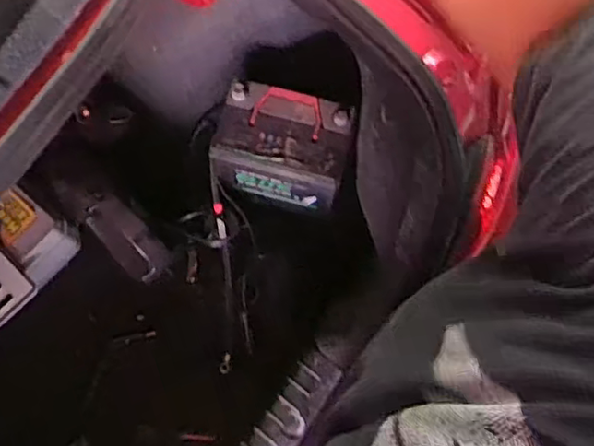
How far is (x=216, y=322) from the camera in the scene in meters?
1.035

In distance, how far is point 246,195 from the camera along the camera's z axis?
1.015 metres

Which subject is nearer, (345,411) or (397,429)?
(397,429)

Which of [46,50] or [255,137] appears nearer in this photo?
[46,50]

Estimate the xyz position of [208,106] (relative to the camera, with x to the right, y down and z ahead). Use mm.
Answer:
(-147, -194, 1047)

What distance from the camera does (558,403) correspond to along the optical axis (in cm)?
26.9

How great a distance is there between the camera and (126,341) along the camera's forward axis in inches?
41.05

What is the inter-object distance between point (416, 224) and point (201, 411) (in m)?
0.583

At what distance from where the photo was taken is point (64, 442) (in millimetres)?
1022

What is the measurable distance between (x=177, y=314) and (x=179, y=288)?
0.142ft

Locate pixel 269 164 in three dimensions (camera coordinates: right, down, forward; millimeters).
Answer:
(-40, -86, 927)

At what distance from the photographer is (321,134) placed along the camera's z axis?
2.988 ft

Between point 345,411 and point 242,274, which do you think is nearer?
point 345,411

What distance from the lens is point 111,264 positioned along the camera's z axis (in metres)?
1.041

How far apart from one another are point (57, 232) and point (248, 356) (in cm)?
35.6

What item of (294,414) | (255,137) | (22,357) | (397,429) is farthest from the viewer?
(22,357)

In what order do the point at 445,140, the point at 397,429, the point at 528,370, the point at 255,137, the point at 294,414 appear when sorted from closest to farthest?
the point at 528,370 < the point at 397,429 < the point at 445,140 < the point at 294,414 < the point at 255,137

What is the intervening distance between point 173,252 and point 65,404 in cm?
30.4

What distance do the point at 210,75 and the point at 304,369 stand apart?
0.484 meters

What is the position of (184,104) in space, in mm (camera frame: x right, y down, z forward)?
(-185, -195, 1036)

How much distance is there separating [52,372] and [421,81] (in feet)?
2.645

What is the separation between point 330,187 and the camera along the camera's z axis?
92.7 cm

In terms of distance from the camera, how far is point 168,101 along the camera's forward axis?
3.386 feet
